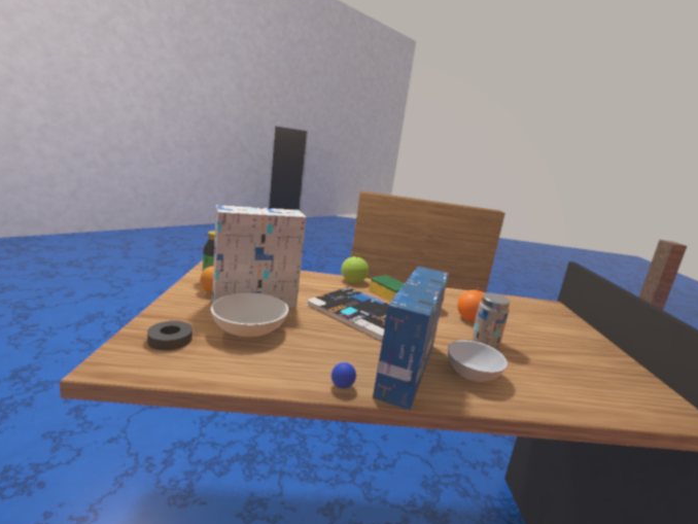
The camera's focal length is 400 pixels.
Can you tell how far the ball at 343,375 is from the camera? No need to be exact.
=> 60 cm
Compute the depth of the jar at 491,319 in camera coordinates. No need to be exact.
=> 79 cm
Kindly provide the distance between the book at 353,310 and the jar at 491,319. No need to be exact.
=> 29 cm
